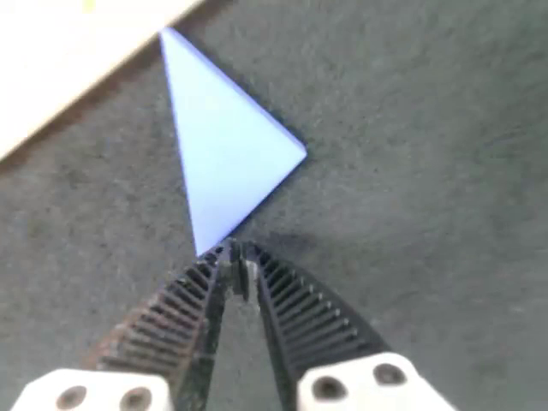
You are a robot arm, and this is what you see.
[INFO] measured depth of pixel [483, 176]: 12.6 cm
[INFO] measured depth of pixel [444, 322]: 15.3 cm
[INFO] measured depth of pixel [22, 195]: 12.3 cm
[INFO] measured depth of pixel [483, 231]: 13.5 cm
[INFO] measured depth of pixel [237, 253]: 12.8 cm
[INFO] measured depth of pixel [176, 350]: 8.4 cm
